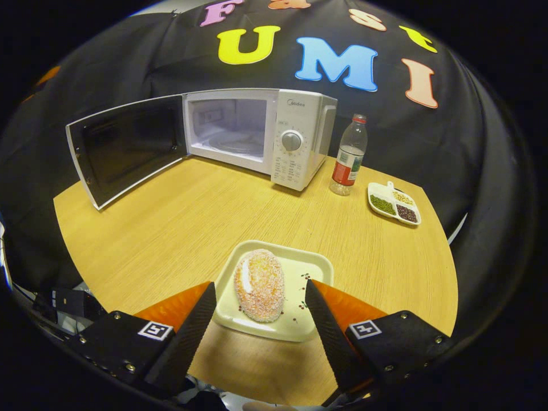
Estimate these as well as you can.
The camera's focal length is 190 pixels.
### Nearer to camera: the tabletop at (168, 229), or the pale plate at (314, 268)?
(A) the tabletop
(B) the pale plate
B

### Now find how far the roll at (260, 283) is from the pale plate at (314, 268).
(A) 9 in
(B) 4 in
B

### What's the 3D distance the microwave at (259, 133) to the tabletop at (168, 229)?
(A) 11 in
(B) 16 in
B

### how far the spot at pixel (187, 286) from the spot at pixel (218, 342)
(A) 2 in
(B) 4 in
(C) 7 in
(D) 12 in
B

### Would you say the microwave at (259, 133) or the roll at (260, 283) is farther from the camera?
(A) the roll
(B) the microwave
B

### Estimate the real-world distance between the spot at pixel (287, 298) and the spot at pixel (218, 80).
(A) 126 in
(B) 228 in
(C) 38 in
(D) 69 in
C

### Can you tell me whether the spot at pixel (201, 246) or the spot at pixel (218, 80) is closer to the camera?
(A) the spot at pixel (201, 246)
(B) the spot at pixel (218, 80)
A

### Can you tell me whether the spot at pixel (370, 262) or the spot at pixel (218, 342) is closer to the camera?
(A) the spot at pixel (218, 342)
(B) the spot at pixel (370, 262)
A

